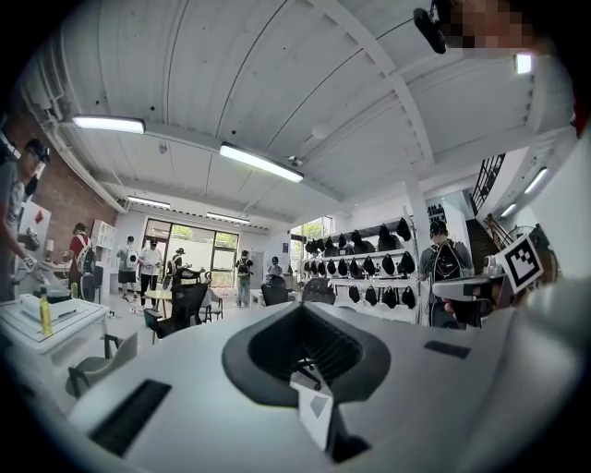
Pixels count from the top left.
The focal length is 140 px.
Operator: At what distance from the camera does pixel 221,115 appear? A rough figure will do.
Robot: 1.2 m
Operator: For my depth test, please say which of pixel 341,154 and pixel 319,171 is the farther object.
Robot: Pixel 319,171
Operator: How far away from the viewer does pixel 368,182 sit? A rough figure will do.
Robot: 2.5 m
